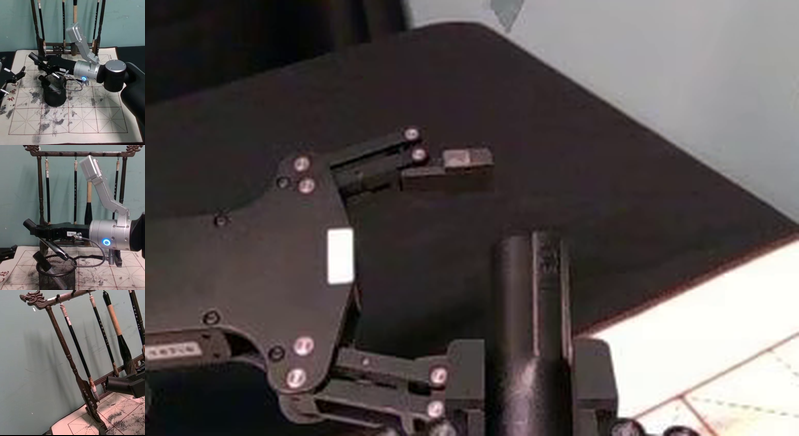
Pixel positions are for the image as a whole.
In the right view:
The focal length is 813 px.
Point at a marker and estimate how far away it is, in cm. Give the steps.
Pixel: (534, 383)
Opposite edges: (489, 380), (572, 380)
Apparent span = 572 - 489 = 83 px
Real span ≈ 1.6 cm
Depth = focal length · real span / apparent span = 813 · 1.6 / 83 = 15.7 cm
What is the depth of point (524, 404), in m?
0.154
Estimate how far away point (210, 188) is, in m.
0.558
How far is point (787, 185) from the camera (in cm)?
46.8
